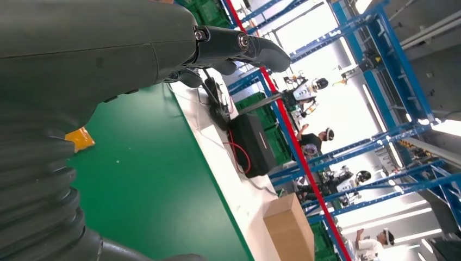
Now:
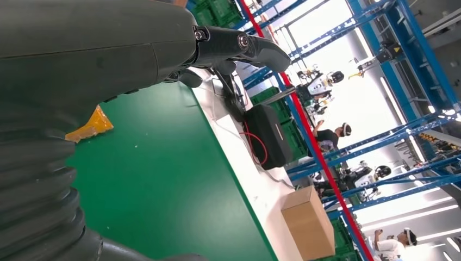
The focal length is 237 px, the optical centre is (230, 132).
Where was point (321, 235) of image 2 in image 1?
[301, 242]
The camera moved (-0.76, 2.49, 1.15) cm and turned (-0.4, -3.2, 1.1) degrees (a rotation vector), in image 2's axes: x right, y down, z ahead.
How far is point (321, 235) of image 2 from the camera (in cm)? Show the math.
In image 1: (301, 242)
Lens distortion: small
Without the rotation = (301, 242) rotated by (0.4, 3.2, -1.1) degrees = (318, 241)
Disparity in y = 241 - 235 = 6 px, too small to triangulate
Depth by eye ~ 79.8 cm
